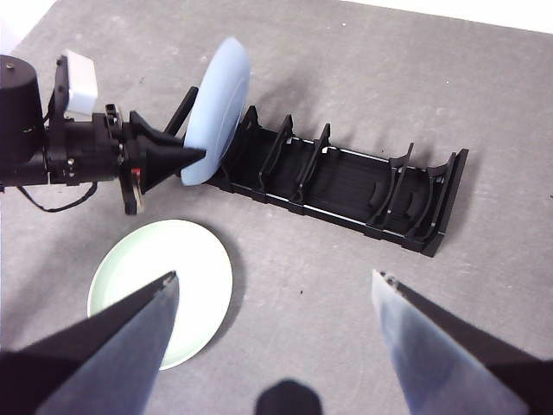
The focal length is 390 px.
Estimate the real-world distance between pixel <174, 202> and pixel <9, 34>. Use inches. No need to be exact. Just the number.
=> 22
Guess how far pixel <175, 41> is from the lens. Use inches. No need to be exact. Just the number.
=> 30
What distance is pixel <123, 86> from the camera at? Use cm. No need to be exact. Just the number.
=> 72
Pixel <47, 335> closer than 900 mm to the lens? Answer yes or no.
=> yes
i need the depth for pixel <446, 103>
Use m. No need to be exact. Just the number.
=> 0.60
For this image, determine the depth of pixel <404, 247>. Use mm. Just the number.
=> 513
